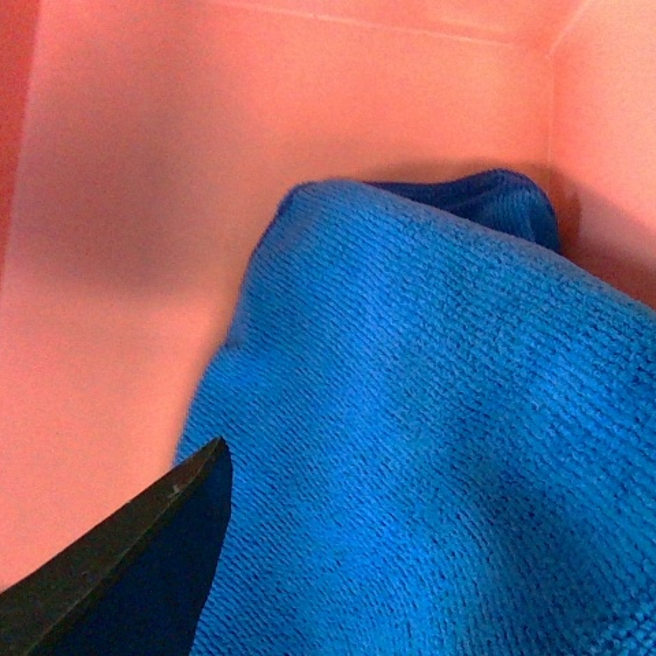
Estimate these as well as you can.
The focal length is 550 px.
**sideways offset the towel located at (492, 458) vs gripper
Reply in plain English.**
Seen from the wrist camera, the towel is offset from the fingertips by 12 mm to the right.

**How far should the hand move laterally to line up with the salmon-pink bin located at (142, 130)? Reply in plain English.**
Compared with the fingertips, the salmon-pink bin sits off to the side by 111 mm to the left.

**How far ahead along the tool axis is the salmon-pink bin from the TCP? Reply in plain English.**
The forward offset of the salmon-pink bin from the gripper's fingertips along the tool axis is 147 mm.

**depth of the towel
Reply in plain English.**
The depth of the towel is 122 mm.

